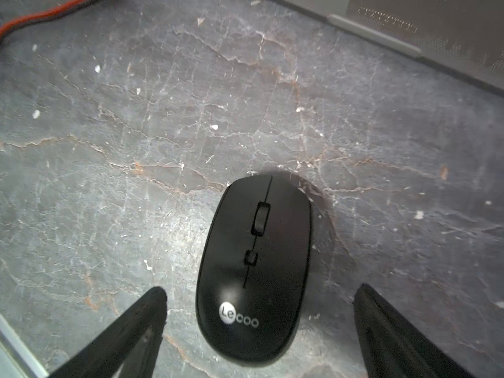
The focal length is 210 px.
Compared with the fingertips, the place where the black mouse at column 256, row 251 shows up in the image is higher.
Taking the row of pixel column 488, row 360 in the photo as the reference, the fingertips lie above it.
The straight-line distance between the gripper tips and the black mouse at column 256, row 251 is 24 mm.
